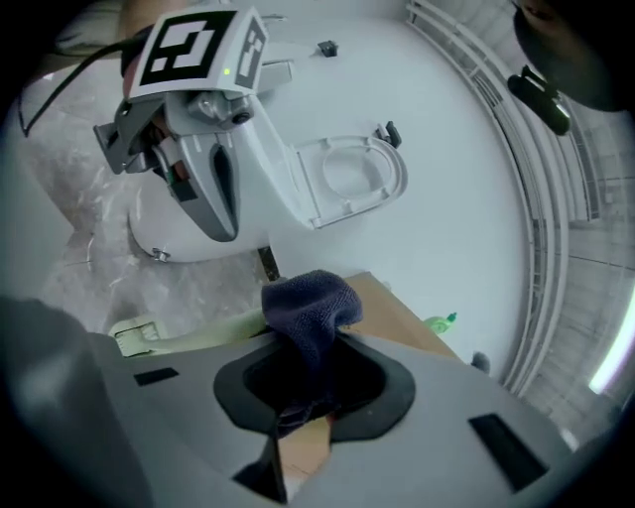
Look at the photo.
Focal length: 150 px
The additional distance from the camera to the point at x=226, y=277, beyond the point at x=391, y=327, is 10.0 inches.
In this image, the depth of the cloth at x=310, y=310 is roughly 3.3 inches.
From the camera's viewpoint, the farther of the point at x=344, y=300 and the point at x=276, y=118 is the point at x=276, y=118.
Relative to the camera, the point at x=344, y=204 sits at a depth of 23.3 inches.
Judging by eye, the point at x=430, y=220 is 32.6 inches from the camera.
The camera's distance to the point at x=317, y=135 comes out to 32.0 inches.
